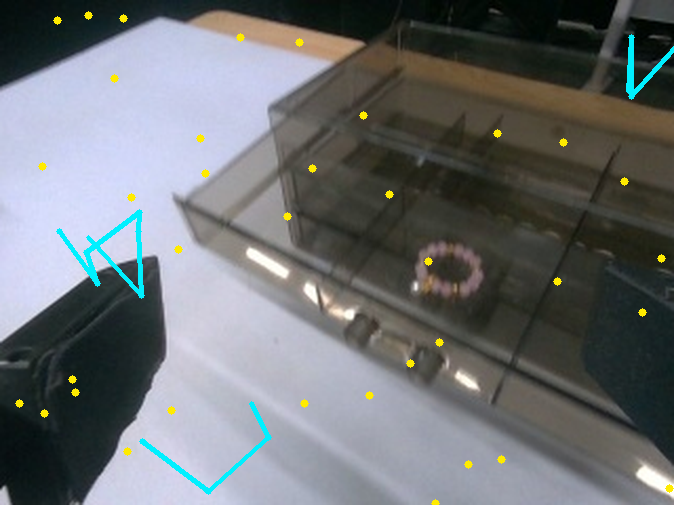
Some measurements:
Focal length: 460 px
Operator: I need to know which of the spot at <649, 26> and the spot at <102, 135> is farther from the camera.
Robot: the spot at <649, 26>
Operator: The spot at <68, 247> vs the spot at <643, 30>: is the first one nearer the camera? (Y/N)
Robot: Y
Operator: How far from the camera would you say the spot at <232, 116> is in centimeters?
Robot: 43.0 centimetres
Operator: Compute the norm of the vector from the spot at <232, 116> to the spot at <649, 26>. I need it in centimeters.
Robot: 167.8 centimetres
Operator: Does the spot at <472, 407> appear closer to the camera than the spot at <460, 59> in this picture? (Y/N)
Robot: Y
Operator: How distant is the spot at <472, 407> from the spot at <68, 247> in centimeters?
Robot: 28.9 centimetres
